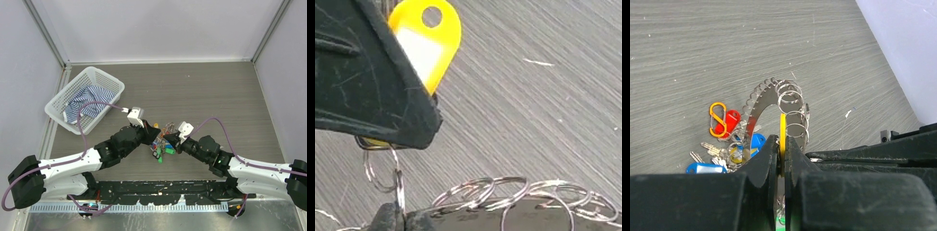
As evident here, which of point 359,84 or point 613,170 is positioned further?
point 613,170

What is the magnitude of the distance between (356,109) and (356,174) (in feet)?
0.633

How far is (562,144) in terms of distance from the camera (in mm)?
364

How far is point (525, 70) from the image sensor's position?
40.9 cm

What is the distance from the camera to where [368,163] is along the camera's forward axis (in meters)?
0.324

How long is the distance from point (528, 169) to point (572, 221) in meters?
0.174

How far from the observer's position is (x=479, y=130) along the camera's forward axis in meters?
0.362

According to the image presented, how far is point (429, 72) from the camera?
14.8 cm

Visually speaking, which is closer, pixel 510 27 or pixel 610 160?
pixel 610 160

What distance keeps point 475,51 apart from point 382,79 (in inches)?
11.10

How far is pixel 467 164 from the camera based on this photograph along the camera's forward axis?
1.117ft

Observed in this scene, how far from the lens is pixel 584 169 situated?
35.3 centimetres

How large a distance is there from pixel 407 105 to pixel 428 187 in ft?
0.621

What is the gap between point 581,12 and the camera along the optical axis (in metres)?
0.466

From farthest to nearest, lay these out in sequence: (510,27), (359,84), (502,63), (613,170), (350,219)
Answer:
(510,27), (502,63), (613,170), (350,219), (359,84)

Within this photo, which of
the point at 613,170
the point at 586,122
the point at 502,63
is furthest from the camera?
the point at 502,63

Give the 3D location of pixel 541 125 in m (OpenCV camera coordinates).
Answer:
(0.054, 0.008, 0.373)

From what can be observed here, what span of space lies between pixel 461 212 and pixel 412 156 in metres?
0.182

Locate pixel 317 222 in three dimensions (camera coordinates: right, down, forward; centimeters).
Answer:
(-9.6, 6.8, 29.7)

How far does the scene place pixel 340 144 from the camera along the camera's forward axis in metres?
0.337

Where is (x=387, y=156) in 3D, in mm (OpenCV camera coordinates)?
(-57, 29, 337)

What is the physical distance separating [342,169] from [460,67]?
0.134m

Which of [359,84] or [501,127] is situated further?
[501,127]
